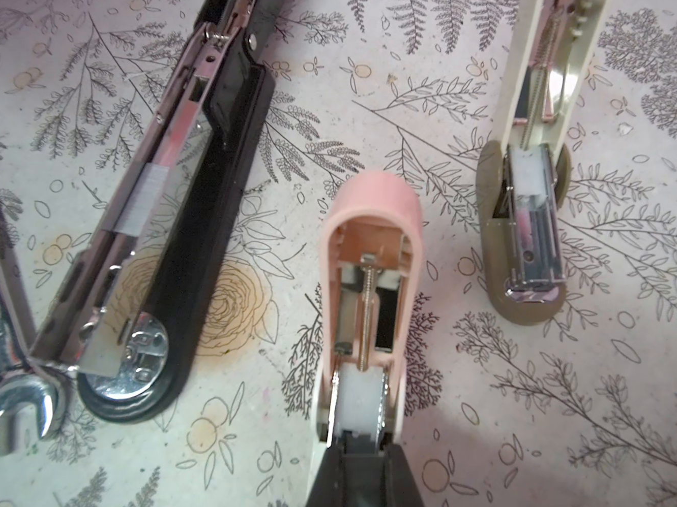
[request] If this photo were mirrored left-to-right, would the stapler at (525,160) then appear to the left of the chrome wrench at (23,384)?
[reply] Yes
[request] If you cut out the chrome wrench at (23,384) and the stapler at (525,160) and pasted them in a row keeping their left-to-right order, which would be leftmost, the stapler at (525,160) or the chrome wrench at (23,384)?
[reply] The chrome wrench
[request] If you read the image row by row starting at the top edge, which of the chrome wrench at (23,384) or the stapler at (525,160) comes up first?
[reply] The stapler
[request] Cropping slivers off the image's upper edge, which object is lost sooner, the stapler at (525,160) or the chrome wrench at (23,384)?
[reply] The stapler
